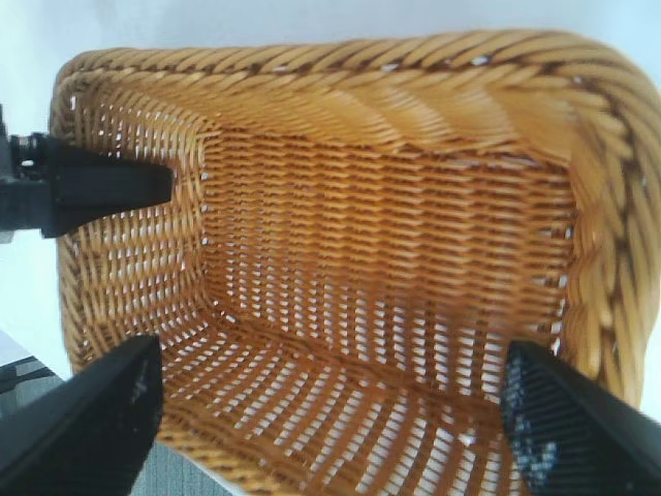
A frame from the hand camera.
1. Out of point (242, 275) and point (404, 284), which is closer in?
point (404, 284)
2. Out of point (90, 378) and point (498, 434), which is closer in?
point (90, 378)
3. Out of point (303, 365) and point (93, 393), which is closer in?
point (93, 393)
